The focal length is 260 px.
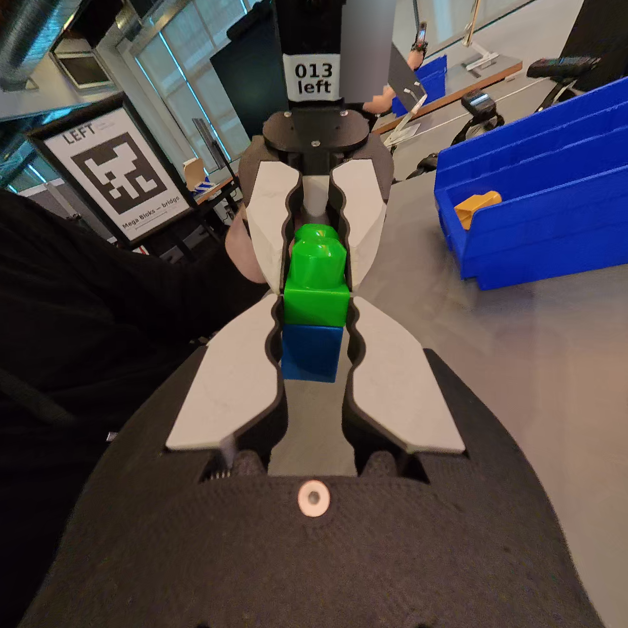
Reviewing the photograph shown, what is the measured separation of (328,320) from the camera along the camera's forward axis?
130 millimetres

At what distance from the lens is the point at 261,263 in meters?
0.139

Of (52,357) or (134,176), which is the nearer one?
(52,357)

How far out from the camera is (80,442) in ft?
0.834

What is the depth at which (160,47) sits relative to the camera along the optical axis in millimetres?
4378

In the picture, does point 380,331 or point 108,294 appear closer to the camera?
point 380,331

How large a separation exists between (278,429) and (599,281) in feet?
1.071

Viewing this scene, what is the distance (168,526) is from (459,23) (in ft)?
17.794

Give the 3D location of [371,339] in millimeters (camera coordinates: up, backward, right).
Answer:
(-9, -97, 21)

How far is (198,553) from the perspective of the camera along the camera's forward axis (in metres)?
0.043

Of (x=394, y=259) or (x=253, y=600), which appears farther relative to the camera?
(x=394, y=259)

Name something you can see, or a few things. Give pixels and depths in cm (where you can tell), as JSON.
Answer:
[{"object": "blue block", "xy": [311, 351], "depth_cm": 14.0}, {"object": "yellow block", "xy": [476, 203]}, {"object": "grey bench", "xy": [476, 357], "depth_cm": 24.0}, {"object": "framed sign", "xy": [115, 173], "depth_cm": 70.2}]

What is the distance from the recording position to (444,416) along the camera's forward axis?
7.0cm

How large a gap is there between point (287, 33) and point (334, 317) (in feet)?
0.533

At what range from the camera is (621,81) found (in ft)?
0.970

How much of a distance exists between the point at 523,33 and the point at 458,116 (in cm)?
385.6

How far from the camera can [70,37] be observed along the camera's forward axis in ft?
12.850

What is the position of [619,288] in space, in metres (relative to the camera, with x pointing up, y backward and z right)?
(0.022, -0.231, 0.267)
